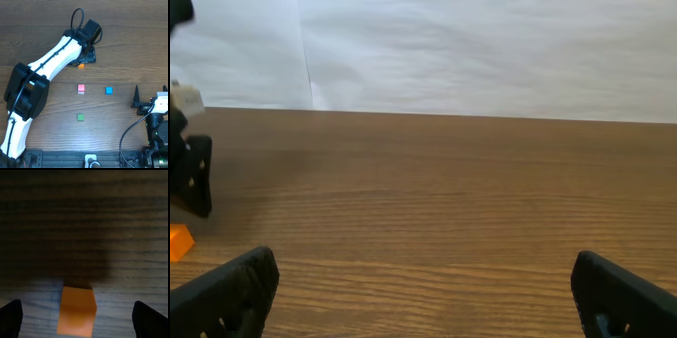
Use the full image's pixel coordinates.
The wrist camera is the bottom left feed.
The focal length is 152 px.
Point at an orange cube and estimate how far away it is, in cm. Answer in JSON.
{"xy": [77, 312], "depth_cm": 10.4}
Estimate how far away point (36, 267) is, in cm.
12.4
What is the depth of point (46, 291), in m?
0.131
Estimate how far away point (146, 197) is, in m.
0.112
